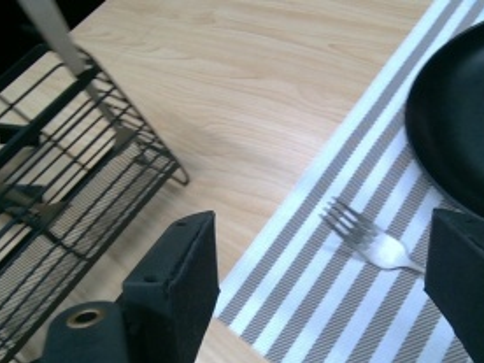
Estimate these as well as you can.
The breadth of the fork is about 2.3 cm.
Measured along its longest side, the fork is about 7.7 cm.
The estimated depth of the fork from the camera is 26.2 cm.
